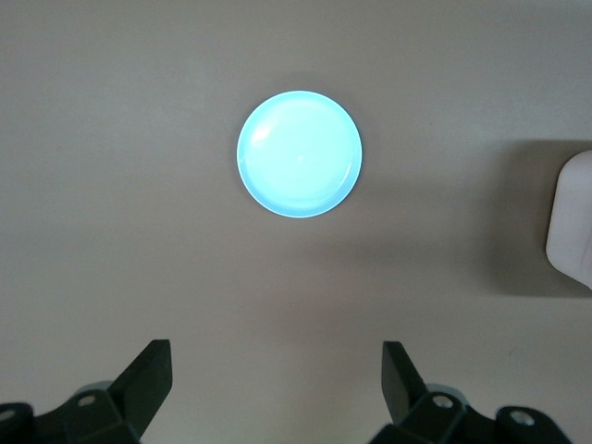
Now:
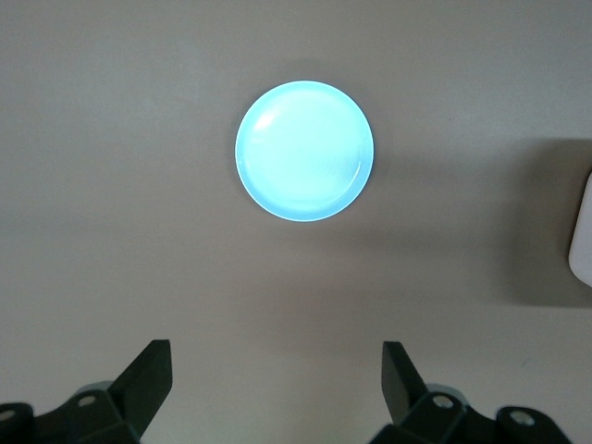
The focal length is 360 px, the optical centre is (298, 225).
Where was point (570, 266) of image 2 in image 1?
[547, 256]
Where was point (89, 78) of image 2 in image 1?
[106, 91]
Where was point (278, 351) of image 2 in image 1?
[278, 342]
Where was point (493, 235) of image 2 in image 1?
[475, 229]
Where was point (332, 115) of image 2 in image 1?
[324, 121]
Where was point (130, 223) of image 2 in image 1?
[141, 222]
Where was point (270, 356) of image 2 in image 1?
[271, 347]
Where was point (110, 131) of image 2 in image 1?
[124, 138]
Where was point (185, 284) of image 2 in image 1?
[191, 279]
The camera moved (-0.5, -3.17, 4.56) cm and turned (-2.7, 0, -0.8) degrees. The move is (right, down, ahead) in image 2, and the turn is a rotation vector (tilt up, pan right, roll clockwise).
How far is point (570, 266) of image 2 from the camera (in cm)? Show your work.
In image 1: (547, 256)
Lens distortion: small
Without the rotation = (547, 256) rotated by (2.7, 0, 0.8) degrees = (546, 242)
Disparity in x = 546 − 570 = -24 px
Pixels from centre = 546 − 298 = 248 px
Depth = (focal length × move right − pixels from centre × move ahead) ÷ disparity = (360 × (-0.5) − 248 × 4.56) ÷ (-24) = (-180 − 1130.88) ÷ (-24) = -1310.88 ÷ (-24) = 54.6 cm
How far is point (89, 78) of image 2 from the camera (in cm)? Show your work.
In image 1: (106, 91)
Lens distortion: small
Without the rotation = (106, 91) rotated by (2.7, 0, 0.8) degrees = (104, 69)
Disparity in x = 104 − 89 = 15 px
Pixels from centre = 104 − 298 = -194 px
Depth = (focal length × move right − pixels from centre × move ahead) ÷ disparity = (360 × (-0.5) − (-194) × 4.56) ÷ 15 = (-180 − (-884.64)) ÷ 15 = 704.64 ÷ 15 = 47.0 cm
